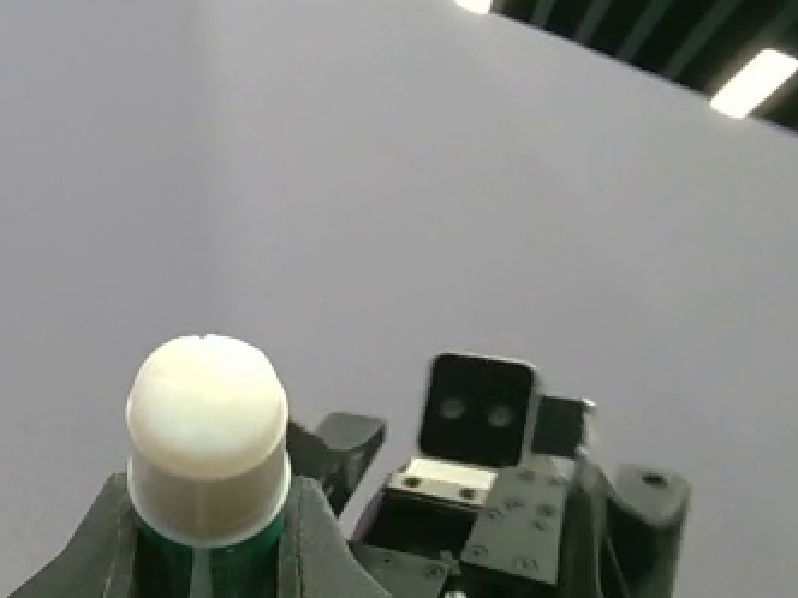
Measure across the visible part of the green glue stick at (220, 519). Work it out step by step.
Physical size ≈ 1.7 cm
Edges: (141, 522), (283, 517)
Size in the image = √((283 − 141)² + (522 − 517)²) = 142 px
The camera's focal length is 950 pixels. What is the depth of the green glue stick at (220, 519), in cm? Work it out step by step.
Depth = focal length × physical size / size in the image = 950 × 1.7 / 142 = 11.4 cm
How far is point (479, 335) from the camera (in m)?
0.81
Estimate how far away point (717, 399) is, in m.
0.78
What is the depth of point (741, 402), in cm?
77.9
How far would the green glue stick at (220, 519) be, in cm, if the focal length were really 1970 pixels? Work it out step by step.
Depth = focal length × physical size / size in the image = 1970 × 1.7 / 142 = 23.6 cm
